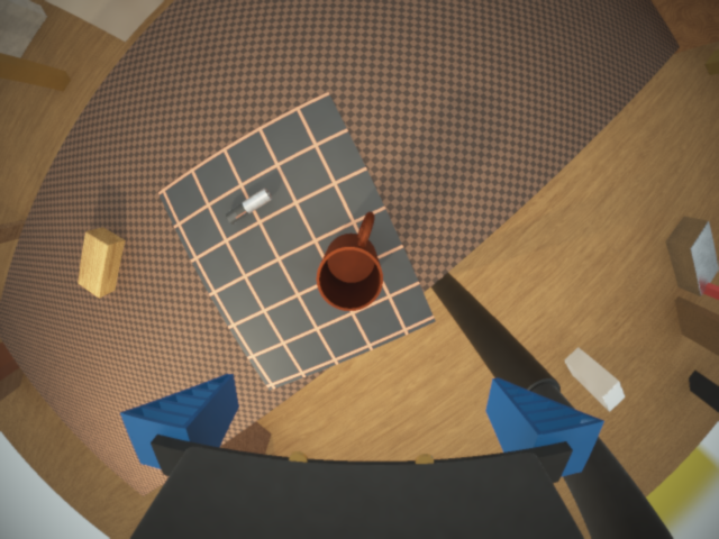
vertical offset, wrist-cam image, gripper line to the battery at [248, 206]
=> 74 mm up
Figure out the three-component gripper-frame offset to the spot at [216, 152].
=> 205 mm left, 152 mm up, 315 mm forward
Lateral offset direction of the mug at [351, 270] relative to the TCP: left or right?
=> left
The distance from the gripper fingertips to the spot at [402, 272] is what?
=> 331 mm
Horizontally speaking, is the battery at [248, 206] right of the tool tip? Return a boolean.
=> false
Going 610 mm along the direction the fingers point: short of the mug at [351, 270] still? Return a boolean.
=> false
